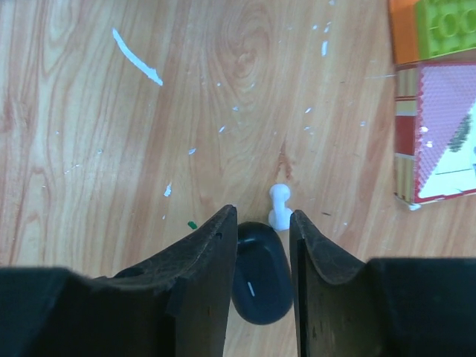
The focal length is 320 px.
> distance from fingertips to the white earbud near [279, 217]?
About 5.1 cm from the white earbud near [279, 217].
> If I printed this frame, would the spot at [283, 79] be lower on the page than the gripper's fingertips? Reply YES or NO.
NO.
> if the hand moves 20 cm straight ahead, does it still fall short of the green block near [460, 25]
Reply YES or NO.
NO
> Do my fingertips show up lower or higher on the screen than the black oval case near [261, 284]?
The fingertips are higher in the camera image.
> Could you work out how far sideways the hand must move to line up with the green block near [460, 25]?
About 11.4 cm right.
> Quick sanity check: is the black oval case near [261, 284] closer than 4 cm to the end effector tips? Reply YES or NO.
NO
